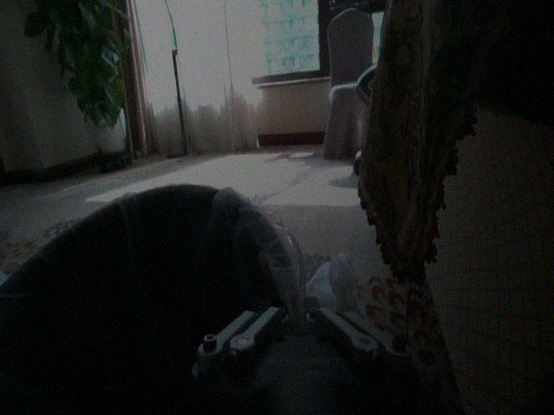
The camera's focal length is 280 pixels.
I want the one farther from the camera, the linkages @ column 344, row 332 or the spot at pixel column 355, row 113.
the spot at pixel column 355, row 113
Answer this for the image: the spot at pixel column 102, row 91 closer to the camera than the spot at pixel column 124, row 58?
yep
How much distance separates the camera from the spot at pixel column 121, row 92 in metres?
2.69 meters
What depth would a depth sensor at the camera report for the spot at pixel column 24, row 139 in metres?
2.55 meters
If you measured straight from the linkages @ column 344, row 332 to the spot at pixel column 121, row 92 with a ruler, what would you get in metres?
3.12 meters
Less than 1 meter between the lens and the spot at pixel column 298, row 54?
nope
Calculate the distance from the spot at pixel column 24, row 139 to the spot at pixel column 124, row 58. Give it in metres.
1.07 meters
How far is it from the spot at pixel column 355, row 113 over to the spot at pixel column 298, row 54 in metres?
1.02 meters
